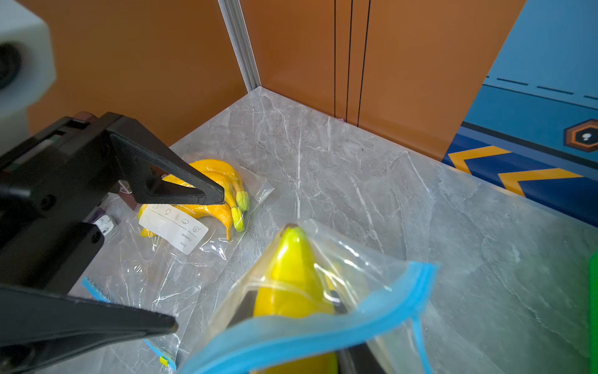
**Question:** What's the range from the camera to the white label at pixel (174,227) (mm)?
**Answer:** 375 mm

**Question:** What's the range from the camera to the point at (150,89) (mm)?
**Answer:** 551 mm

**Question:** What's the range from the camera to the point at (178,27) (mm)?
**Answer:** 538 mm

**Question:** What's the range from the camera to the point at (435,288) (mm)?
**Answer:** 299 mm

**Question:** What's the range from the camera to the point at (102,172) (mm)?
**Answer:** 141 mm

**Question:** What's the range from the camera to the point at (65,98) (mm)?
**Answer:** 448 mm

